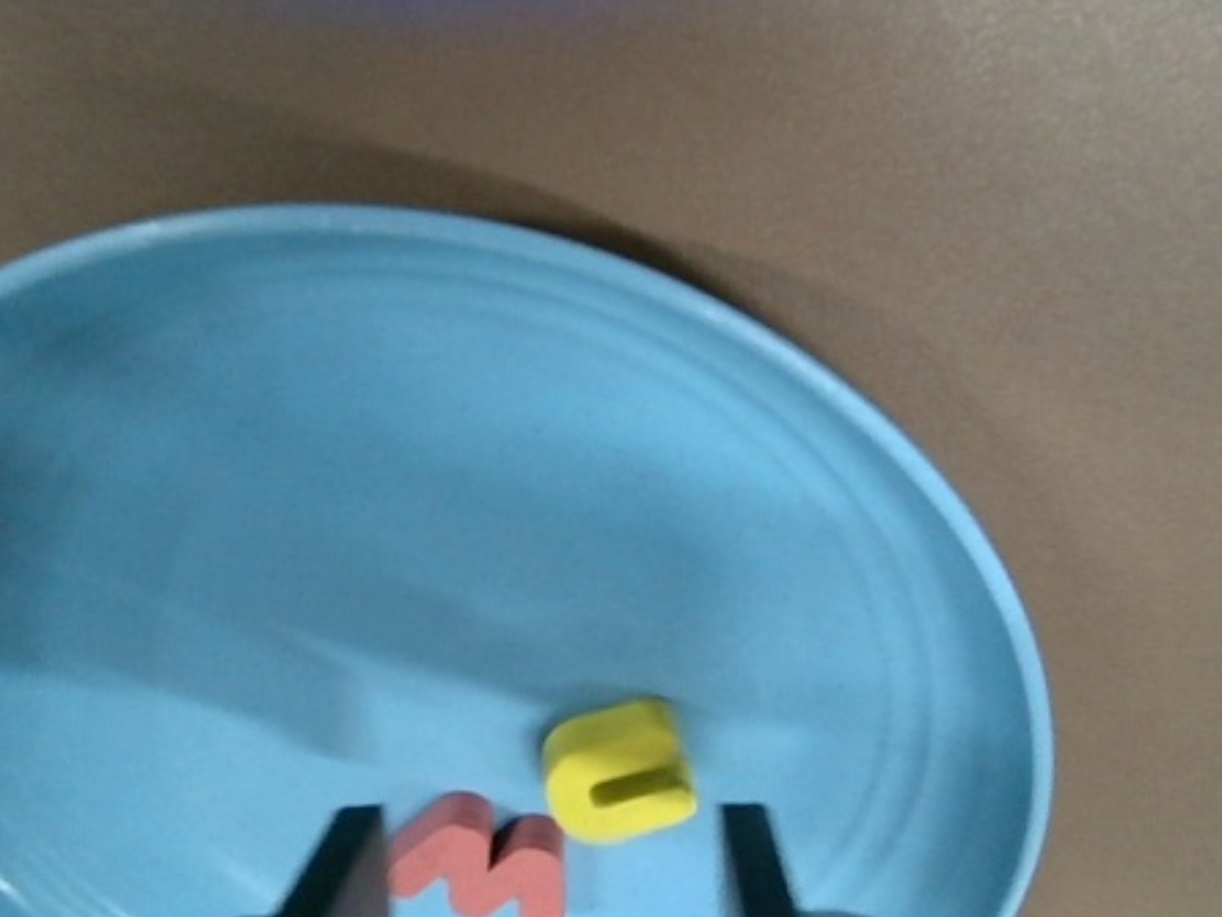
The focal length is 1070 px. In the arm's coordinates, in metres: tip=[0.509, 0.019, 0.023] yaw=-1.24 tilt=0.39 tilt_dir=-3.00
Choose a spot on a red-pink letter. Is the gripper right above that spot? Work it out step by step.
Red-pink letter: pixel (483, 860)
Spot straight below the gripper: (558, 809)
Offset right in the picture ≈ -0.015 m
Offset up in the picture ≈ -0.021 m
Picture right, in the arm's axes = (cos(yaw), sin(yaw)) = (cos(-1.24), sin(-1.24)) = (0.325, -0.946)
Picture up, in the arm's axes = (-sin(yaw), cos(yaw)) = (0.946, 0.325)
Move = offset right × picture right + offset up × picture up = -0.015 × (0.325, -0.946) + (-0.021) × (0.946, 0.325) = (-0.025, 0.007) m
Target = tip + move = (0.509, 0.019) + (-0.025, 0.007) = (0.484, 0.026) m
Distance to move = √((-0.025)² + 0.007²) = 0.026 m
Lined up (within 0.02 m)? 0.026 ≥ 0.02, so no
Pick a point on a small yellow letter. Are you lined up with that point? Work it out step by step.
Small yellow letter: pixel (617, 772)
Spot straight below the gripper: (558, 809)
Offset right in the picture ≈ 0.010 m
Offset up in the picture ≈ 0.006 m
Picture right, in the arm's axes = (cos(yaw), sin(yaw)) = (cos(-1.24), sin(-1.24)) = (0.325, -0.946)
Picture up, in the arm's axes = (-sin(yaw), cos(yaw)) = (0.946, 0.325)
Move = offset right × picture right + offset up × picture up = 0.010 × (0.325, -0.946) + 0.006 × (0.946, 0.325) = (0.009, -0.008) m
Target = tip + move = (0.509, 0.019) + (0.009, -0.008) = (0.518, 0.011) m
Distance to move = √(0.009² + (-0.008)²) = 0.012 m
Lined up (within 0.02 m)? 0.012 < 0.02, so yes
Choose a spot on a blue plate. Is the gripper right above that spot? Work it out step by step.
Blue plate: pixel (152, 513)
Spot straight below the gripper: (558, 809)
Offset right in the picture ≈ -0.061 m
Offset up in the picture ≈ 0.048 m
Picture right, in the arm's axes = (cos(yaw), sin(yaw)) = (cos(-1.24), sin(-1.24)) = (0.325, -0.946)
Picture up, in the arm's axes = (-sin(yaw), cos(yaw)) = (0.946, 0.325)
Move = offset right × picture right + offset up × picture up = -0.061 × (0.325, -0.946) + 0.048 × (0.946, 0.325) = (0.026, 0.073) m
Target = tip + move = (0.509, 0.019) + (0.026, 0.073) = (0.535, 0.092) m
Distance to move = √(0.026² + 0.073²) = 0.077 m
Lined up (within 0.02 m)? 0.077 ≥ 0.02, so no
